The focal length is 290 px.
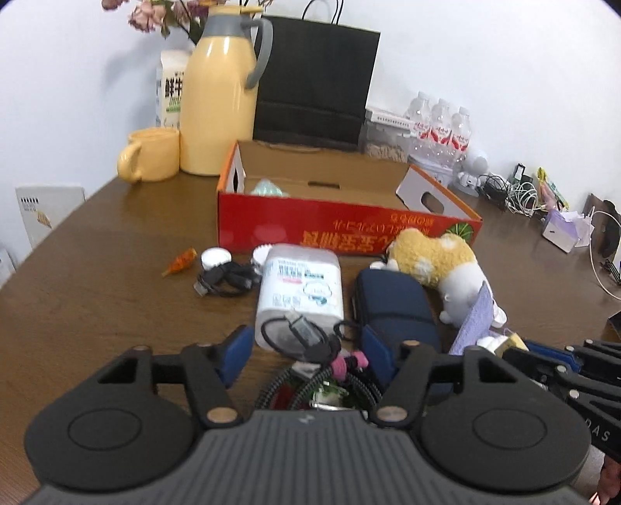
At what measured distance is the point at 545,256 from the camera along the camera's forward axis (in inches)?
19.11

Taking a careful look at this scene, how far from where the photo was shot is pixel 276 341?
0.681 ft

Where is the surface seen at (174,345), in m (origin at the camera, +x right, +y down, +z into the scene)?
(-0.104, 0.067, 0.202)

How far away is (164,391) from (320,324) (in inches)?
4.72

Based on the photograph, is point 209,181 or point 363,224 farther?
point 209,181

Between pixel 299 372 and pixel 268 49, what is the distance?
452mm

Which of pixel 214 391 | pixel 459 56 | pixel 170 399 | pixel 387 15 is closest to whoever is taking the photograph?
pixel 214 391

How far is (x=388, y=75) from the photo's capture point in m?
0.606

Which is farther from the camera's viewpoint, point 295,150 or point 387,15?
point 387,15

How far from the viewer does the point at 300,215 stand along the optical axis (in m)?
0.288

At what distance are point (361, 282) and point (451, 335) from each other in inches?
4.28

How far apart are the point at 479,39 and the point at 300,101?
0.554 metres

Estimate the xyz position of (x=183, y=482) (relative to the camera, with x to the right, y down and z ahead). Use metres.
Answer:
(-0.022, 0.040, 0.037)

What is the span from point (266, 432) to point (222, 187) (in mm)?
254

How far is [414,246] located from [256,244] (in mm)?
167

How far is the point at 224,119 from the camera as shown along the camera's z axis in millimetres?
432

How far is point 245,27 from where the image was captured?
0.360m

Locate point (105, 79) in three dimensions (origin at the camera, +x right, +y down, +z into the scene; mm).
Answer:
(-573, -506, 546)

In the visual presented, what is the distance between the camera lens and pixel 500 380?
7.2 cm

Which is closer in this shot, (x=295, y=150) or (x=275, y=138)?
(x=295, y=150)

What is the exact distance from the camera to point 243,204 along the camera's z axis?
0.272 meters

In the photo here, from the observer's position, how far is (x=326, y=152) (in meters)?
0.479

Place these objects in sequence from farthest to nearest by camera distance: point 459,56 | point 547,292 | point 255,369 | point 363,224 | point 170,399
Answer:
point 459,56 > point 547,292 > point 363,224 > point 255,369 > point 170,399
